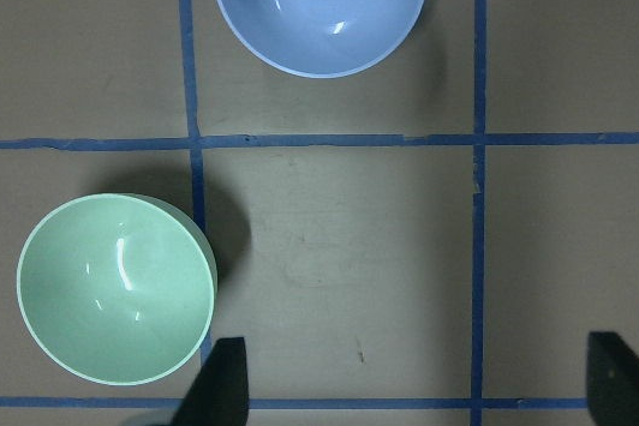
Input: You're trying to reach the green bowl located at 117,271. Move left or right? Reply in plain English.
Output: The green bowl located at 117,271 is positioned to the gripper's left.
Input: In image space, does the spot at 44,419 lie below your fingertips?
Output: Yes.
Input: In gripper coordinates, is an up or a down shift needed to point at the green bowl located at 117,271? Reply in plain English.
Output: To aim directly at the green bowl located at 117,271, the end effector must shift, in its own frame, down.
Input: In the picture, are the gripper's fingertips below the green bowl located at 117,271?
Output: Yes.
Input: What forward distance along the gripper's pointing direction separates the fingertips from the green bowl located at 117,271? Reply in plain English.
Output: The along-axis distance from the fingertips to the green bowl located at 117,271 works out to 30.7 cm.
